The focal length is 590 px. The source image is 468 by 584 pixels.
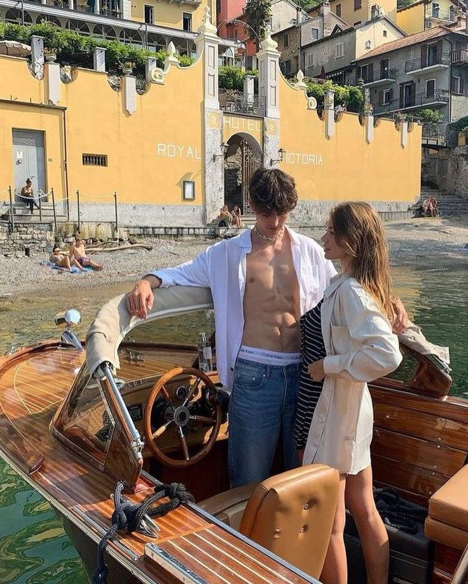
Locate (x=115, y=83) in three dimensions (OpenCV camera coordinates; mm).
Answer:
(-5098, -8980, 25438)

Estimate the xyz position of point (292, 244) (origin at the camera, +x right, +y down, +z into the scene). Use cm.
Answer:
(31, -25, 311)

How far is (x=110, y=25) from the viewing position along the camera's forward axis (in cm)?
4238

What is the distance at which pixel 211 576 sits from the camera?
2068mm

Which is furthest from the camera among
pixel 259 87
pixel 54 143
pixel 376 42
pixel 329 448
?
pixel 376 42

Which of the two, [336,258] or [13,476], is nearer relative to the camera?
[336,258]

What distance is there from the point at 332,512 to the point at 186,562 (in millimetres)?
637

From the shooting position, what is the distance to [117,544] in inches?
93.2

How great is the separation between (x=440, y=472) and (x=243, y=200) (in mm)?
27599

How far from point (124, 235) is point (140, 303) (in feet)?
67.0

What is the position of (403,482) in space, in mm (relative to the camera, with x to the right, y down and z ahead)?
(958, 1077, 3346)

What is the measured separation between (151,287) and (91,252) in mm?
18158

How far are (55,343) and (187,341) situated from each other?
1552 millimetres

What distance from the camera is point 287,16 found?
5988 cm

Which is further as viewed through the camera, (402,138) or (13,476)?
(402,138)

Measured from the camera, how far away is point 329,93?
31719 millimetres

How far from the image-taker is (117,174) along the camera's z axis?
2461 centimetres

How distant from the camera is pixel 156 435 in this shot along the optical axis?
3.14 metres

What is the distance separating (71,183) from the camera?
2334cm

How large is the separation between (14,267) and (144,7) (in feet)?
114

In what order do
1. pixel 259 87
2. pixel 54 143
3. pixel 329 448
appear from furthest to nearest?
pixel 259 87
pixel 54 143
pixel 329 448

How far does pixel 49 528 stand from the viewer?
4441mm

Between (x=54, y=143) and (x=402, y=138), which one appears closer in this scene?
(x=54, y=143)
